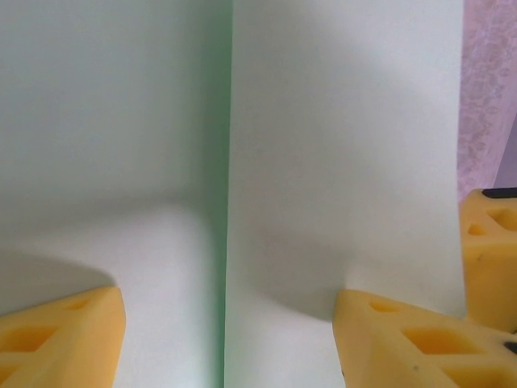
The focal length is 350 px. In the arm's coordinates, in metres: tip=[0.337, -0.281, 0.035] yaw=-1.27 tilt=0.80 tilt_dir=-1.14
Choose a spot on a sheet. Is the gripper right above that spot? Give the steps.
Sheet: at (337, 138)
Spot straight below the gripper: (183, 274)
Offset right in the image ≈ 0.026 m
Offset up in the image ≈ 0.043 m
Image right, in the arm's axes = (cos(yaw), sin(yaw)) = (cos(-1.27), sin(-1.27)) = (0.296, -0.955)
Image up, in the arm's axes = (-sin(yaw), cos(yaw)) = (0.955, 0.296)
Move = offset right × image right + offset up × image up = 0.026 × (0.296, -0.955) + 0.043 × (0.955, 0.296) = (0.049, -0.012) m
Goal = tip + move = (0.337, -0.281) + (0.049, -0.012) = (0.386, -0.293) m
Length of the move = √(0.049² + (-0.012)²) = 0.050 m
Lined up (within 0.02 m)? 0.050 ≥ 0.02, so no
